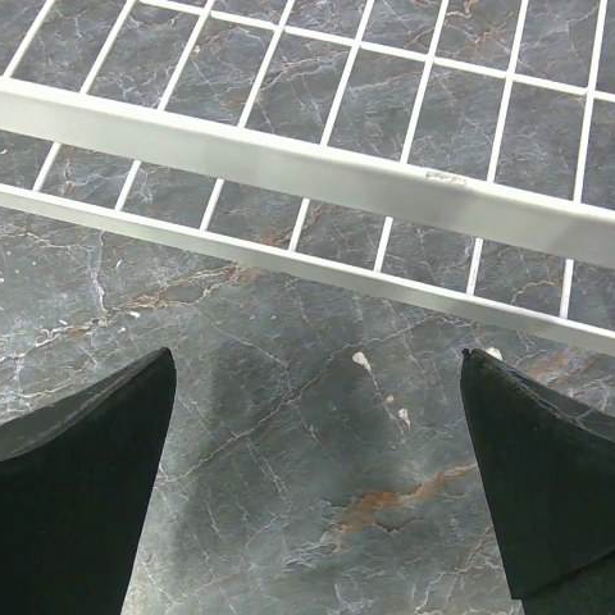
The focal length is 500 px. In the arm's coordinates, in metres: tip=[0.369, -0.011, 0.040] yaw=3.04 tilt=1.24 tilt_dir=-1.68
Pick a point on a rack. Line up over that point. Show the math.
Rack: at (570, 229)
Going straight down, the gripper lands at: (314, 386)
Gap right in the picture ~ 0.040 m
Gap up in the picture ~ 0.002 m
Picture right, in the arm's axes = (cos(yaw), sin(yaw)) = (cos(3.04), sin(3.04)) = (-0.995, 0.101)
Picture up, in the arm's axes = (-sin(yaw), cos(yaw)) = (-0.101, -0.995)
Move = gap right * picture right + gap up * picture up = 0.040 * (-0.995, 0.101) + 0.002 * (-0.101, -0.995) = (-0.040, 0.002) m
Goal = tip + move = (0.369, -0.011) + (-0.040, 0.002) = (0.329, -0.009) m
Length of the move = sqrt((-0.040)**2 + 0.002**2) = 0.040 m
Lined up before the move (within 0.02 m)? 0.040 >= 0.02, so no
